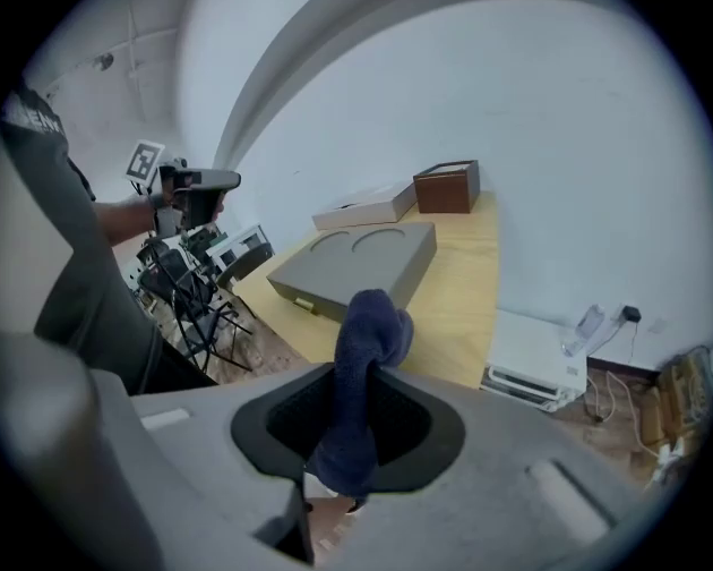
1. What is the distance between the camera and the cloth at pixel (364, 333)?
About 10.3 cm
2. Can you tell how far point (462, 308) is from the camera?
About 16.9 cm
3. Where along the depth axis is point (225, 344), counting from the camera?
About 159.0 cm
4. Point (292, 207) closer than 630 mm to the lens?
No
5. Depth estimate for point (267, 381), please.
About 7.3 cm
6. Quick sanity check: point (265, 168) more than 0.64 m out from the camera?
Yes
